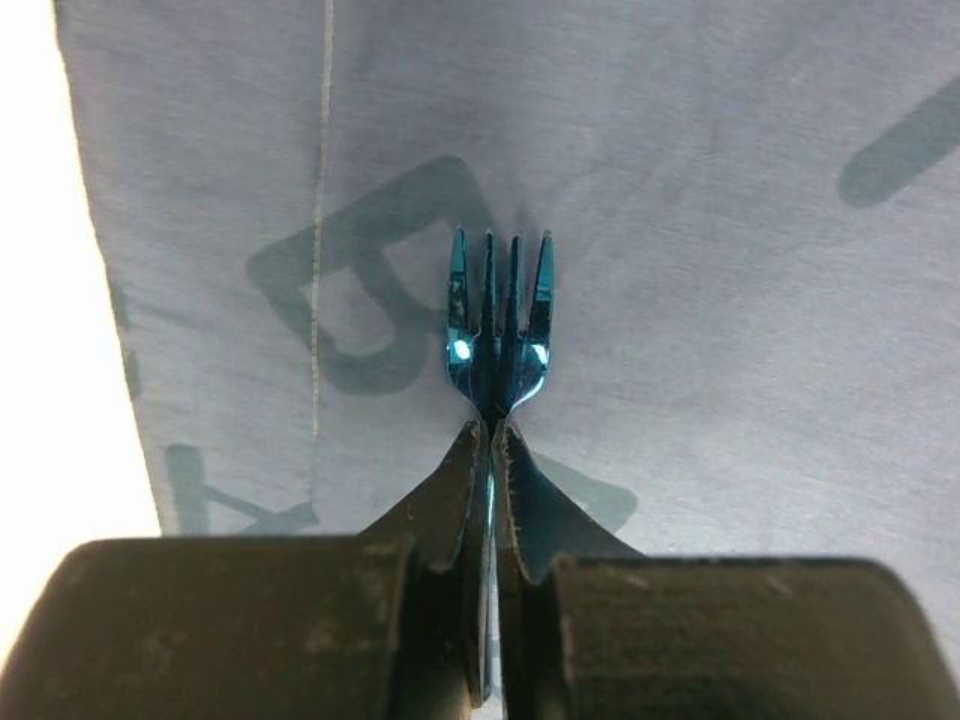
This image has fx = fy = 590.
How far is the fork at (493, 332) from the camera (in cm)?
12.4
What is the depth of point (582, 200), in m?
0.113
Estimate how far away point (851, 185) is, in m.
0.106
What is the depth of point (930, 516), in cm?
15.0
